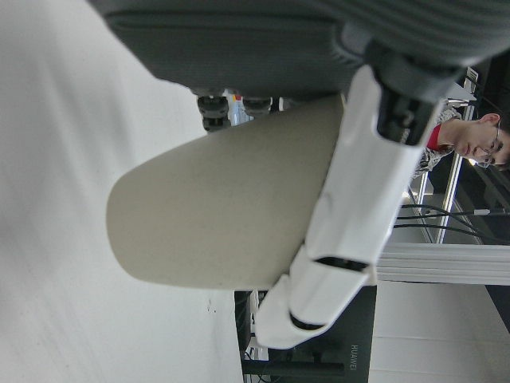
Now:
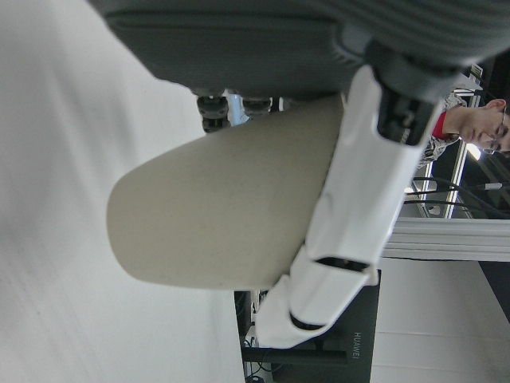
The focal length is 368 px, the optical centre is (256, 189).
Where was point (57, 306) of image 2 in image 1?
[83, 357]
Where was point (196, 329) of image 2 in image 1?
[200, 354]
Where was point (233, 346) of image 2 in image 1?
[235, 363]
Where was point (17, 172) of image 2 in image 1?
[51, 246]
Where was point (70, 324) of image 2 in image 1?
[93, 370]
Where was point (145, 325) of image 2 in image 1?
[155, 359]
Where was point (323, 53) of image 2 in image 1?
on the gripper
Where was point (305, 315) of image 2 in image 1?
on the gripper
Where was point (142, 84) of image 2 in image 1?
[152, 138]
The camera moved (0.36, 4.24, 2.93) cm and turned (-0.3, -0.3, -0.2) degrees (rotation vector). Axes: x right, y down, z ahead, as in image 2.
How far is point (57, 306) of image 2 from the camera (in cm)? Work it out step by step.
In image 1: (83, 357)
Lens distortion: small
Without the rotation = (83, 357) rotated by (0.3, 0.3, 0.2) degrees = (85, 354)
Parallax in y = 354 − 306 = 48 px
Pixels from centre = 354 − 189 = 165 px
Depth = (focal length × move down − pixels from centre × move ahead) / parallax = (368 × 4.24 − 165 × 2.93) / 48 = (1560.32 − 483.45) / 48 = 1076.87 / 48 = 22.4 cm
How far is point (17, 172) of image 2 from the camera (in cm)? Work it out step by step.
In image 1: (51, 246)
Lens distortion: small
Without the rotation = (51, 246) rotated by (0.3, 0.3, 0.2) degrees = (53, 243)
Parallax in y = 243 − 172 = 71 px
Pixels from centre = 243 − 189 = 54 px
Depth = (focal length × move down − pixels from centre × move ahead) / parallax = (368 × 4.24 − 54 × 2.93) / 71 = (1560.32 − 158.22) / 71 = 1402.1 / 71 = 19.7 cm
